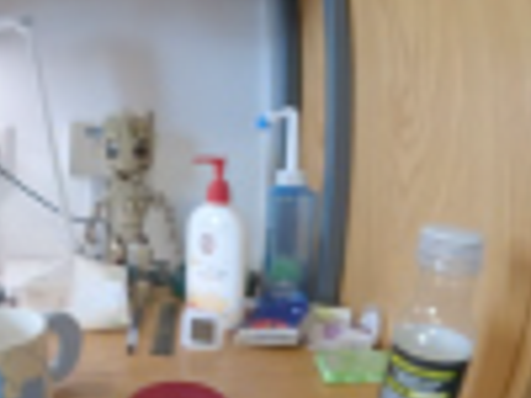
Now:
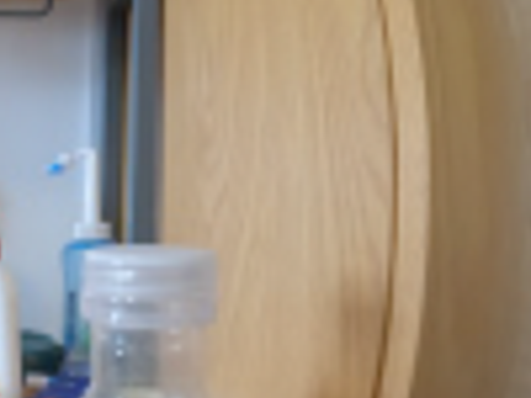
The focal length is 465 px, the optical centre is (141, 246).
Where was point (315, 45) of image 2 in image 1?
[502, 80]
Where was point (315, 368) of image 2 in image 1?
[489, 299]
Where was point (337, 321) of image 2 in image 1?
[506, 268]
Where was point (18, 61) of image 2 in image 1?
[202, 20]
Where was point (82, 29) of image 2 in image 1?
out of view
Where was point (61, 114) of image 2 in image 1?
[243, 70]
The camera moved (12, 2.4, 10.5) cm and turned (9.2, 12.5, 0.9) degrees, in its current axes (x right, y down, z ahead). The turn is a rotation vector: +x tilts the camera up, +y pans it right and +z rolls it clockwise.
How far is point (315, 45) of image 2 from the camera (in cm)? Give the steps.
Same point in image 1: (502, 80)
Lens distortion: too large to triangulate
Depth ≈ 22.3 cm
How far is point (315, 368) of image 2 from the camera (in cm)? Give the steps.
Same point in image 1: (489, 299)
Lens distortion: too large to triangulate
Depth ≈ 23.4 cm
